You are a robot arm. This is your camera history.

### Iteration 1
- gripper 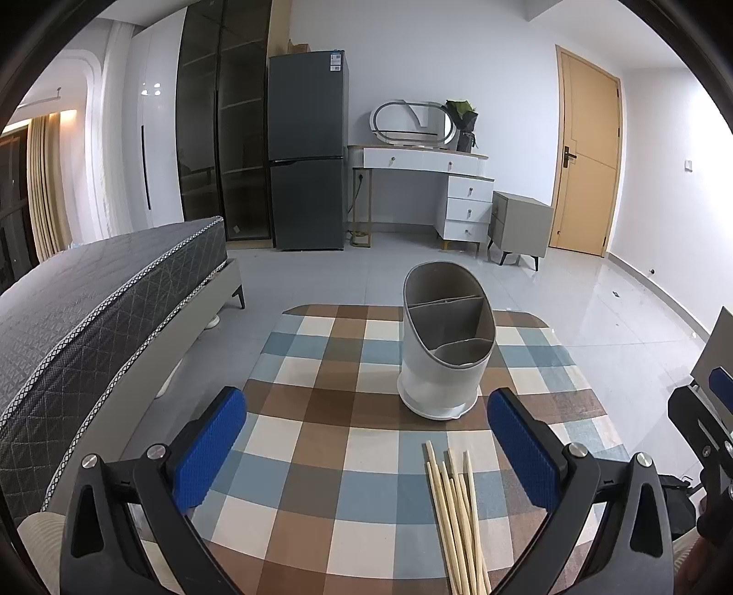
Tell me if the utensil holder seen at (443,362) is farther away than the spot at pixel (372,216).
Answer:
no
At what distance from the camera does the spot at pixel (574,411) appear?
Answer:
1.1 ft

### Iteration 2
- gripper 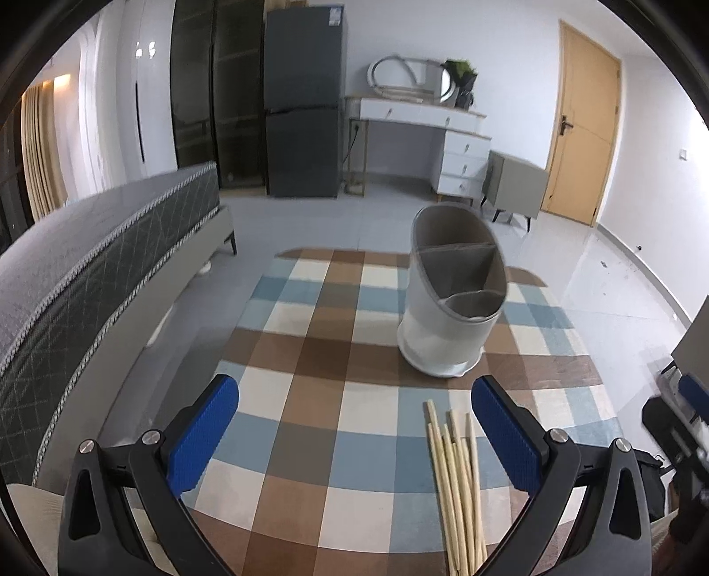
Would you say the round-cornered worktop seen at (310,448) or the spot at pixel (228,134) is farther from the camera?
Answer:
the spot at pixel (228,134)
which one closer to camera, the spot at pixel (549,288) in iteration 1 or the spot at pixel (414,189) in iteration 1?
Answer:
the spot at pixel (549,288) in iteration 1
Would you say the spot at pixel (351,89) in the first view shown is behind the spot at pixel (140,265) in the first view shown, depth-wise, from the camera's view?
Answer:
yes

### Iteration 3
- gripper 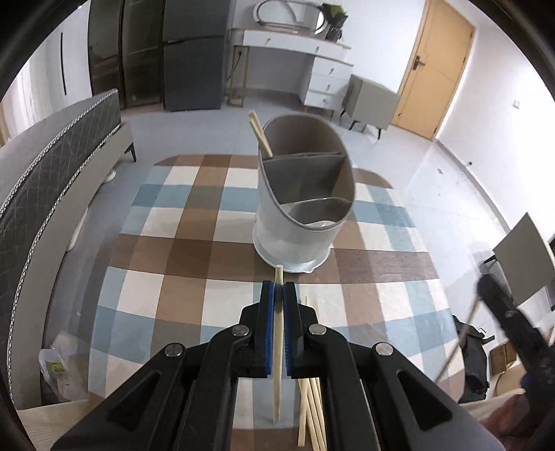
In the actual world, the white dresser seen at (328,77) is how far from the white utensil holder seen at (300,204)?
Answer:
5.8 ft
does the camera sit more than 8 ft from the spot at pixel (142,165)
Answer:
no
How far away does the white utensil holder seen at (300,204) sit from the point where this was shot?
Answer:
0.7 ft
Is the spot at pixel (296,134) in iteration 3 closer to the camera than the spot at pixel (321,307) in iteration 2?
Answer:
yes
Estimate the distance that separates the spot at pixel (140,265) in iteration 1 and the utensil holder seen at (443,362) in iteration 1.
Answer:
2.8 ft

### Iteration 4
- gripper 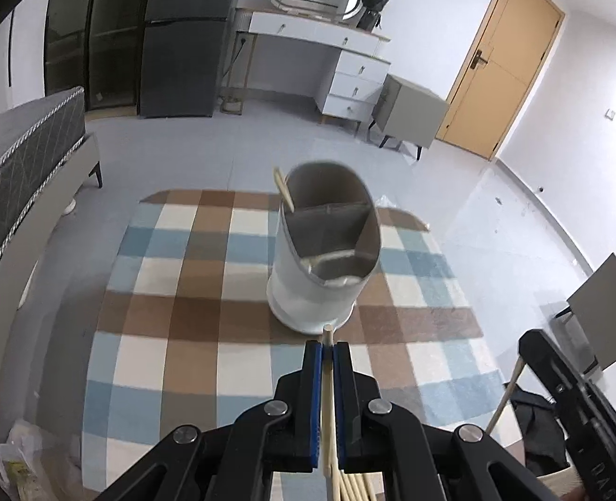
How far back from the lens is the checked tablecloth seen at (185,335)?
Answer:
1.0 ft
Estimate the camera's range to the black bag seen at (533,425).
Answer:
1.8 ft
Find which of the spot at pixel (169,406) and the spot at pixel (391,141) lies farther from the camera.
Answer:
the spot at pixel (391,141)

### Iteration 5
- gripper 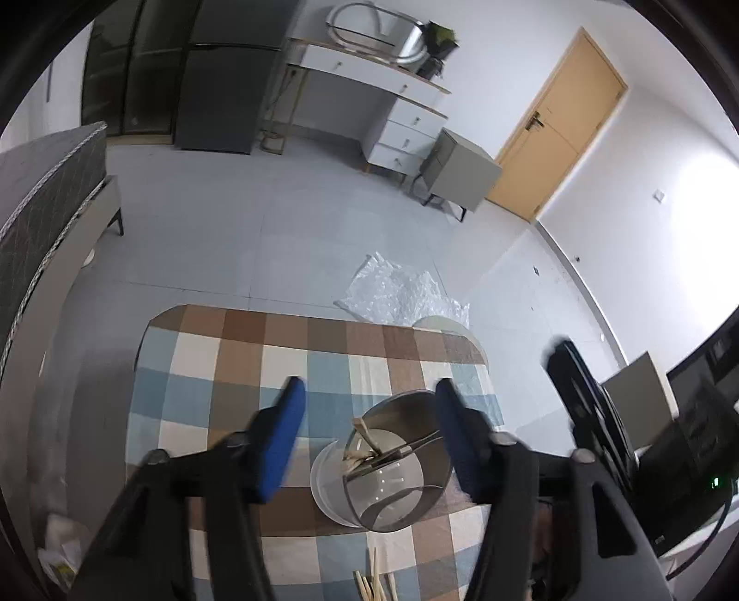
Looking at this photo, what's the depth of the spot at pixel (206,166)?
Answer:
3.7 ft
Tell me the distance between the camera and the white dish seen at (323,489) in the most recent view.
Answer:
0.8 ft
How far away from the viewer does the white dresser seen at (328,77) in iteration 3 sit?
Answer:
4.5 ft
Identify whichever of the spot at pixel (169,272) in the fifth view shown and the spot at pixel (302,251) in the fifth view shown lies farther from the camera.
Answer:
the spot at pixel (302,251) in the fifth view shown
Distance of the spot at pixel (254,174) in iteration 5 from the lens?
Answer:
4.0 ft
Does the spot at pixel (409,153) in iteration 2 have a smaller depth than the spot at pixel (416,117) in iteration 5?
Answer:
no
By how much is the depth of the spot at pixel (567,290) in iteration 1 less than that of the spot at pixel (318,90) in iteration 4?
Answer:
1.5 ft
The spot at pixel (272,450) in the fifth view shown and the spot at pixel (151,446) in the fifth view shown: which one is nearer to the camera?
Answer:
the spot at pixel (272,450) in the fifth view shown
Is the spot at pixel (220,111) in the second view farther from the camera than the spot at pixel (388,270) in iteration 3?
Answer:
yes
